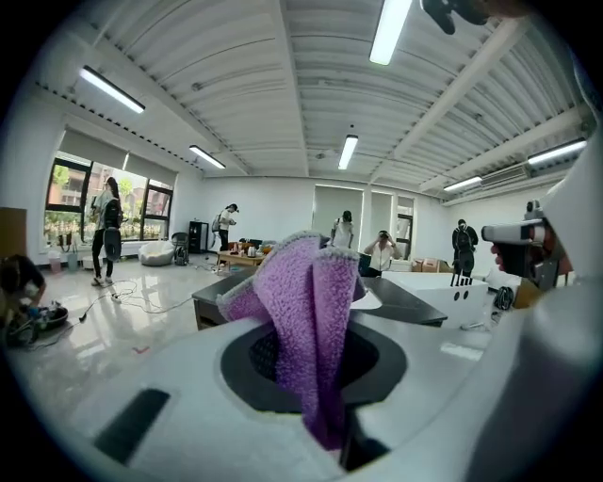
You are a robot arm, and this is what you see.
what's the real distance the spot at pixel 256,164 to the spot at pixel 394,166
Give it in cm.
approximately 379.7 centimeters
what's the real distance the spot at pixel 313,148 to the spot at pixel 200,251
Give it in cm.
approximately 465.4 centimeters
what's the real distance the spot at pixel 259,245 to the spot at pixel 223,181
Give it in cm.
approximately 259.8 centimeters
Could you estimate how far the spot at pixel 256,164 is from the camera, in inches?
approximately 150.1 inches
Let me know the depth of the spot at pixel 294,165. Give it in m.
approximately 3.825 meters
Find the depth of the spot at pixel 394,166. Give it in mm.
approximately 3089 millimeters
